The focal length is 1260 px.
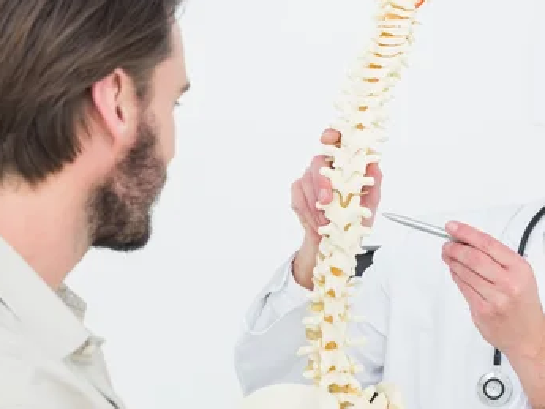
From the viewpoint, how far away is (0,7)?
3.85 feet

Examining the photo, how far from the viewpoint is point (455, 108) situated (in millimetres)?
3229

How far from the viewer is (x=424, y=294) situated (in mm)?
2247

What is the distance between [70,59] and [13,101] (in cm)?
7

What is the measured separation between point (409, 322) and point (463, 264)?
55 cm

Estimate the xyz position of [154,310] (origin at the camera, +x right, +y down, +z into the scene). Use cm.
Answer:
(-31, 28, 331)

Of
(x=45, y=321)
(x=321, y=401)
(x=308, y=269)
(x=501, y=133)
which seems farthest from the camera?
(x=501, y=133)

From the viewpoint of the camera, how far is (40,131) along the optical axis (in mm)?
1195

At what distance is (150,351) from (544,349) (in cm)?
178

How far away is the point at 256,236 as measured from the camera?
3249mm

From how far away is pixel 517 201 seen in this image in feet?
10.4

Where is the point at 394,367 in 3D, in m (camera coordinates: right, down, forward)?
(0.21, 0.29, 2.20)

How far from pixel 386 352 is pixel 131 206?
3.45 feet

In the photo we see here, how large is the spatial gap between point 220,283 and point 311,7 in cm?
76

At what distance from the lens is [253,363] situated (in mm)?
2066

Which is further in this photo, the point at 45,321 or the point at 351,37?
the point at 351,37

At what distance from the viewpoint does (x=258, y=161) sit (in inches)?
128

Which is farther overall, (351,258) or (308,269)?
(308,269)

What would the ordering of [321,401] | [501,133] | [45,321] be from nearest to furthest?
[45,321] < [321,401] < [501,133]

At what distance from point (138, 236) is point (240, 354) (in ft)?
2.65

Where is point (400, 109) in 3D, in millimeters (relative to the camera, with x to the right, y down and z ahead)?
(330, -244, 3240)

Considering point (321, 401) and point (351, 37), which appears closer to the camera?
point (321, 401)

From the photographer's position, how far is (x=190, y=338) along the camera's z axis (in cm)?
331
